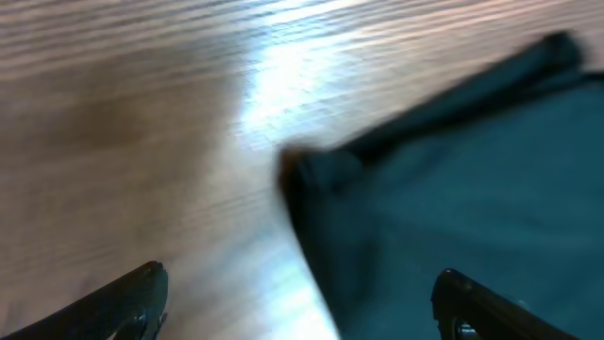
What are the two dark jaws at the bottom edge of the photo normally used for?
They are normally used for gripping and picking things up.
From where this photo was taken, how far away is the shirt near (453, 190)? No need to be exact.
The range from the camera to the shirt near (453, 190) is 177 mm.
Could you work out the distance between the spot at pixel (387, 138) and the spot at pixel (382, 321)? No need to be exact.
The spot at pixel (387, 138) and the spot at pixel (382, 321) are 114 mm apart.
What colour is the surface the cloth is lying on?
Brown
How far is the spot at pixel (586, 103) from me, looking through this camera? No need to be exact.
From the viewpoint of this photo, the spot at pixel (586, 103) is 182 mm away.
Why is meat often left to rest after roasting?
Resting lets the juices settle back into the meat so it stays moist when cut.
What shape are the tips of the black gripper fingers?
Rounded
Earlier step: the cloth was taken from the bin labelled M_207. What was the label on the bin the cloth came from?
The bin was labelled M_207.
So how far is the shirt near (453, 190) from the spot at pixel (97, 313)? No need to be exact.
Measured in 3D, the distance from the shirt near (453, 190) to the spot at pixel (97, 313) is 173 mm.
